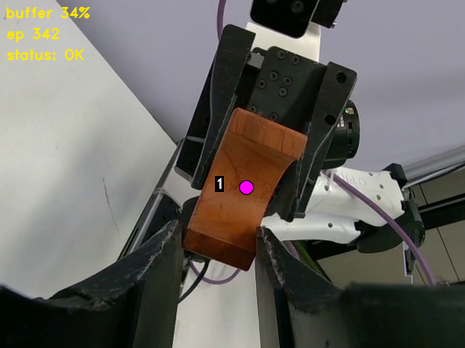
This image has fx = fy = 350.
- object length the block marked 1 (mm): 61
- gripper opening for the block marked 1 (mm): 28
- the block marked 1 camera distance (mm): 146
